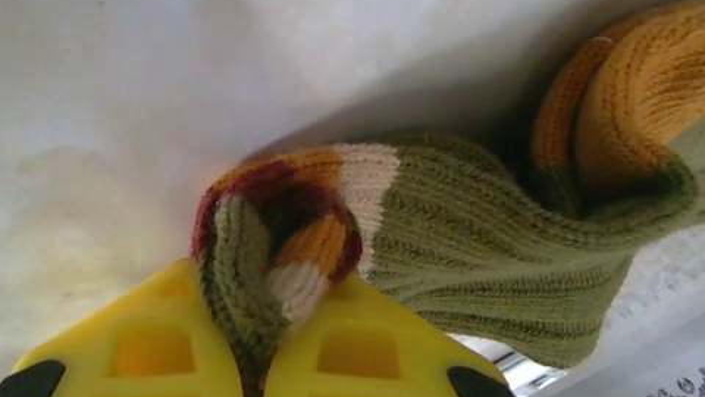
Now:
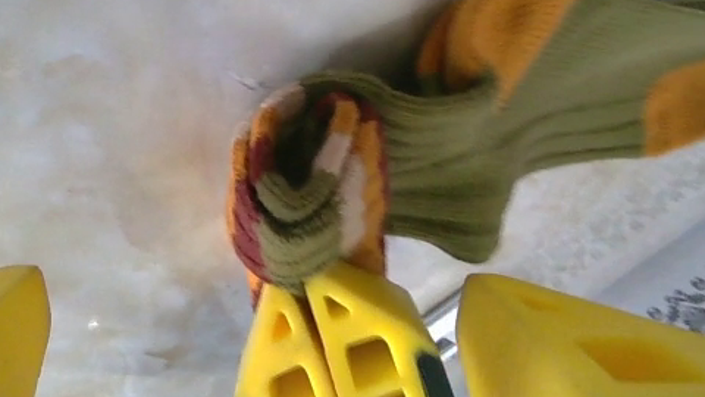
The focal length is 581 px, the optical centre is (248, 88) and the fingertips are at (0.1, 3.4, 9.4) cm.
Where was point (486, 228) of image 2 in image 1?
[585, 328]
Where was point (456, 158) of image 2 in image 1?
[567, 259]
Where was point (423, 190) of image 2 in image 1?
[504, 284]
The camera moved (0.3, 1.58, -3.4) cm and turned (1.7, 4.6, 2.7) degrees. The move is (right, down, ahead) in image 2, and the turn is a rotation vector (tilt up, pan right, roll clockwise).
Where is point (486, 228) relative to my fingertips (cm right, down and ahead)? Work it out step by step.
In image 1: (585, 328)
Lens distortion: small
With the camera's turn undone = (585, 328) rotated by (-1.7, -4.6, -2.7) degrees = (540, 323)
Shift in y = 323 - 228 = 95 px
Pixels from centre = 323 - 88 = 235 px
Depth = (focal length * move down - pixels from centre * move ahead) / shift = (581 * 1.58 - 235 * (-3.4)) / 95 = (917.98 - (-799)) / 95 = 1716.98 / 95 = 18.1 cm
Right of the camera = (x - centre x) * depth / focal length = (486 - 248) * 18.1 / 581 = 7.4 cm
Down from the camera = (y - centre y) * depth / focal length = (228 - 88) * 18.1 / 581 = 4.4 cm
Offset = (right, down, depth) - fingertips = (7.4, 4.4, 18.1) - (0.1, 3.4, 9.4) = (7.3, 1.0, 8.7) cm
Would closing now pinch that exact spot? no
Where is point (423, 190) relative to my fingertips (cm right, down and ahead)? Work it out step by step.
In image 1: (504, 284)
Lens distortion: small
With the camera's turn undone = (504, 284) rotated by (-1.7, -4.6, -2.7) degrees = (461, 286)
Shift in y = 286 - 190 = 96 px
Pixels from centre = 286 - 88 = 198 px
Depth = (focal length * move down - pixels from centre * move ahead) / shift = (581 * 1.58 - 198 * (-3.4)) / 96 = (917.98 - (-673.2)) / 96 = 1591.18 / 96 = 16.6 cm
Right of the camera = (x - centre x) * depth / focal length = (423 - 248) * 16.6 / 581 = 5.0 cm
Down from the camera = (y - centre y) * depth / focal length = (190 - 88) * 16.6 / 581 = 2.9 cm
Offset = (right, down, depth) - fingertips = (5.0, 2.9, 16.6) - (0.1, 3.4, 9.4) = (4.9, -0.5, 7.2) cm
Would closing now pinch that exact spot? no
